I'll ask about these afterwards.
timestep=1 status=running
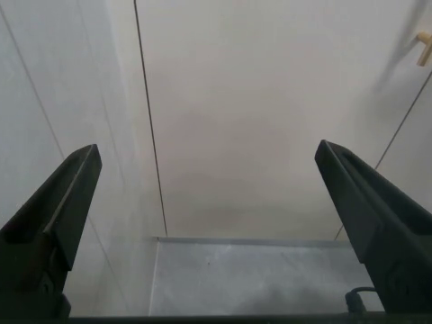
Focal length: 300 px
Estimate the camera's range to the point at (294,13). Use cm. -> 35.7 centimetres
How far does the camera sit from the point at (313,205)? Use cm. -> 64.6 centimetres
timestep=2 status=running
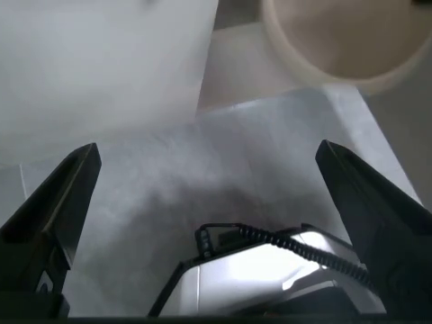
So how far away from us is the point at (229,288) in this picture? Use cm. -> 46.6 centimetres
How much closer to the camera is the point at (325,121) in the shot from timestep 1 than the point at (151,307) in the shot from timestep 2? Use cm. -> 17.2 centimetres
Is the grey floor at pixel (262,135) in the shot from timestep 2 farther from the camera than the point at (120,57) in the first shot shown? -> yes
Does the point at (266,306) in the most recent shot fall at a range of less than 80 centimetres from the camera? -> yes
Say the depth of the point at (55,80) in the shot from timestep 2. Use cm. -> 28.7 centimetres
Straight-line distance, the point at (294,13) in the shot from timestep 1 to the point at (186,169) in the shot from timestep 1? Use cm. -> 30.4 centimetres
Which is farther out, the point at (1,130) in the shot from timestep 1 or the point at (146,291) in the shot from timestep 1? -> the point at (146,291) in the shot from timestep 1
